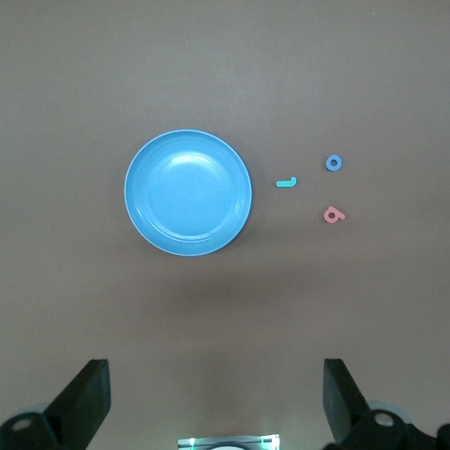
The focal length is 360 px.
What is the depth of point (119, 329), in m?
0.633
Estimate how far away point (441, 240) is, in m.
0.615
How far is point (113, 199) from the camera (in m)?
0.587
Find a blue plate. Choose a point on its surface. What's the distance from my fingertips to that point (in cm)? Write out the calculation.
Where the fingertips would meet: at (218, 366), depth: about 16.4 cm
Blue plate: at (187, 189), depth: about 58.3 cm
Ahead = object depth - fingertip depth = 58.3 - 16.4 = 41.9 cm
Right of the fingertips: about -7.6 cm
Down from the fingertips: about -12.5 cm
Straight-line distance = sqrt(ahead^2 + right^2 + down^2) = sqrt(41.9^2 + (-7.6)^2 + (-12.5)^2) = 44.4 cm
